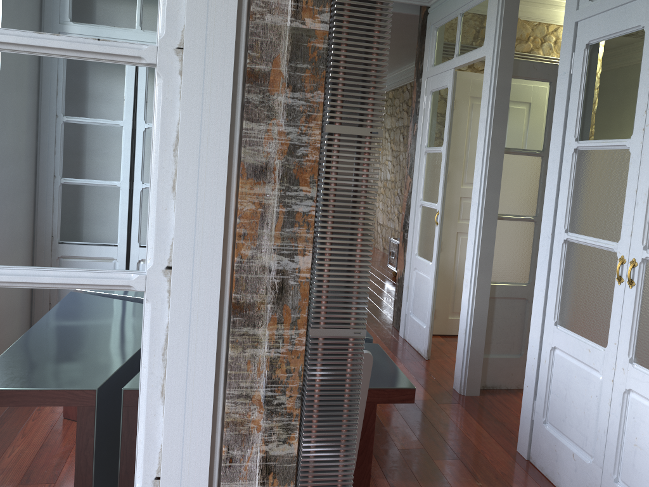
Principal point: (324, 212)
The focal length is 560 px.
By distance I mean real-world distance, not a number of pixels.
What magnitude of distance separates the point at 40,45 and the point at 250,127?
399mm

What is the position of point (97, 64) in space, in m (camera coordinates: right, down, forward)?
(-0.42, -0.27, 1.04)

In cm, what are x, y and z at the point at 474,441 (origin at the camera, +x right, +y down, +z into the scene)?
(81, 123, 302)

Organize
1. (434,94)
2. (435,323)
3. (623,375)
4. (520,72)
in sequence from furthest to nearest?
1. (435,323)
2. (434,94)
3. (520,72)
4. (623,375)

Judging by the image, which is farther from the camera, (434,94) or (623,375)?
(434,94)

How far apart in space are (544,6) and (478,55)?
162 centimetres

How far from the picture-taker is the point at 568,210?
2.66 m

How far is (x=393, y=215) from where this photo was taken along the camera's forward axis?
916cm

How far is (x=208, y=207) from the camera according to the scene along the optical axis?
1.08m

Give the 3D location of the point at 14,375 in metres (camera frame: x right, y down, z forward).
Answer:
(-0.59, 0.31, 1.07)

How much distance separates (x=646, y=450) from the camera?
2117 millimetres

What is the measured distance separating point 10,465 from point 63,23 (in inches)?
33.2

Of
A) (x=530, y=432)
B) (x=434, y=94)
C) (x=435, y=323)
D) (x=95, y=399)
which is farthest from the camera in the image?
(x=435, y=323)

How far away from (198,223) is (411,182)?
3.91m

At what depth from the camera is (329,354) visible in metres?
1.12

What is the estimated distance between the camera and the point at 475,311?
359 centimetres

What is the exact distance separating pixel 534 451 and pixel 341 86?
8.12ft

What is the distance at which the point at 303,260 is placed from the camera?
3.64 feet

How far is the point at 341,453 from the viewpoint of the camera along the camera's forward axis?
1.14m

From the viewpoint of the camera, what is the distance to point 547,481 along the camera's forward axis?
8.76 ft

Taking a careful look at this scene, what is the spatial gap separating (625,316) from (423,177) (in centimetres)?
246

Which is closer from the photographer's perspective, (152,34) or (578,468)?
(152,34)

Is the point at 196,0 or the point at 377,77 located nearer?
the point at 196,0
